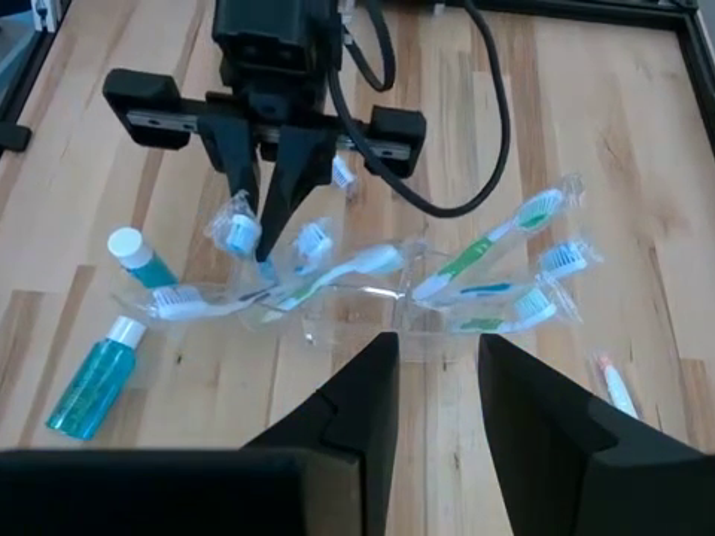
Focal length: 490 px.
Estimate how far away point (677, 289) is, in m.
0.455
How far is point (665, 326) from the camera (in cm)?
43.7
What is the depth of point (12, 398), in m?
0.356
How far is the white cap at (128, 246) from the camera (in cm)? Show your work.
Actual span ≈ 2.8 cm
Edge pixels: (117, 229), (141, 265)
Span in the image = sqrt((141 - 117)^2 + (265 - 229)^2) = 43 px
Distance from the camera = focal length * actual span / span in the image = 490 * 2.8 / 43 = 31.9 cm
